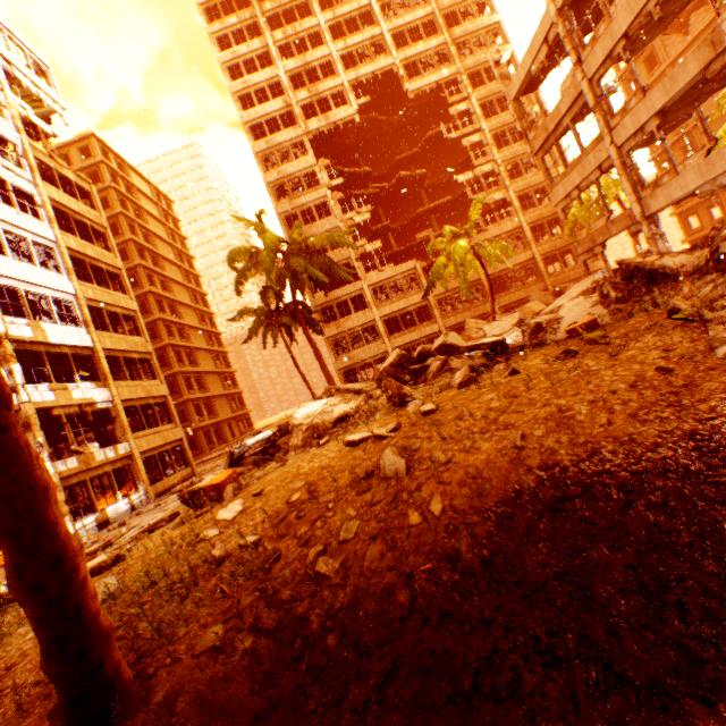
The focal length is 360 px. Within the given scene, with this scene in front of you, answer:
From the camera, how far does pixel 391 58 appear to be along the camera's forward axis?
3284cm

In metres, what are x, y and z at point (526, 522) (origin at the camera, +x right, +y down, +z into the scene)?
(1.61, 1.57, 3.57)

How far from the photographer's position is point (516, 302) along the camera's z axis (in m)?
32.0

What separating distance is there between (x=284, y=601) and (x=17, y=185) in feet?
81.6

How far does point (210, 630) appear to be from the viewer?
12.2 ft

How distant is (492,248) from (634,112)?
944 centimetres

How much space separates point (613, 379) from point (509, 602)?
309 centimetres

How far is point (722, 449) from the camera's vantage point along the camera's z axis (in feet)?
10.9

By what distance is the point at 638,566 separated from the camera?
9.78ft

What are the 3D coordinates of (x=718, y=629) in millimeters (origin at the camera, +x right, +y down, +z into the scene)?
(2512, 1879, 2564)

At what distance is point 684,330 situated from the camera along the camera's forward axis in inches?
197

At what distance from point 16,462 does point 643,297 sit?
29.3ft

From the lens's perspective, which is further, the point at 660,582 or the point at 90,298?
the point at 90,298

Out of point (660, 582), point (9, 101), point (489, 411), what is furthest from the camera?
point (9, 101)

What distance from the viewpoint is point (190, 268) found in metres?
51.6

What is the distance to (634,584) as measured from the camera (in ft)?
9.55

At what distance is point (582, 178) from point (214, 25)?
3670cm

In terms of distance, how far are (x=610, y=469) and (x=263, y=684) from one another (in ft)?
12.5

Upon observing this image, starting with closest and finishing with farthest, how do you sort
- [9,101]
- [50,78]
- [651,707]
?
[651,707], [9,101], [50,78]

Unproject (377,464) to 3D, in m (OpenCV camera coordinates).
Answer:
(0.21, 1.53, 5.47)

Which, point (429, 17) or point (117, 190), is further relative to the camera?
point (117, 190)

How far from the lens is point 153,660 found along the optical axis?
3.53 meters

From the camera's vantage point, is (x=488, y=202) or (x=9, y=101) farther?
(x=488, y=202)
